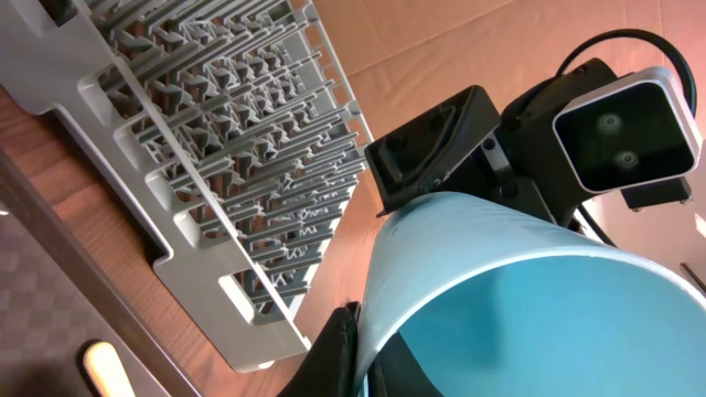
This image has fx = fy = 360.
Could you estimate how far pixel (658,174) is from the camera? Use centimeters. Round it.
The camera is 15 cm from pixel (658,174).

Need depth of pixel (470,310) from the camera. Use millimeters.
It's roughly 149 mm from the lens.

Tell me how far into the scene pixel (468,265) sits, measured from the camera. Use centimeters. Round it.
I'd estimate 7 cm.

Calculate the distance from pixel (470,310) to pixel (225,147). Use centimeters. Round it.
Somewhere around 38 cm.

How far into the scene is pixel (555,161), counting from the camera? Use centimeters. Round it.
It's 18 cm away.

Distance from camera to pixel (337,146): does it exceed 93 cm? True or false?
False

